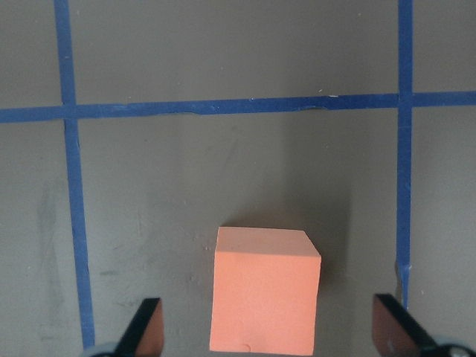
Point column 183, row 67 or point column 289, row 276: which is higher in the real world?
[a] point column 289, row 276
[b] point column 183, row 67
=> [a] point column 289, row 276
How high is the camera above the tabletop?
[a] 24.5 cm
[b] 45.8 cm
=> [a] 24.5 cm
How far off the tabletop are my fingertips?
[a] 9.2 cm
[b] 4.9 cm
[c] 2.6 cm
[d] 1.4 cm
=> [a] 9.2 cm
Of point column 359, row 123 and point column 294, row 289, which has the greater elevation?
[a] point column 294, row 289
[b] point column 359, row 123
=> [a] point column 294, row 289
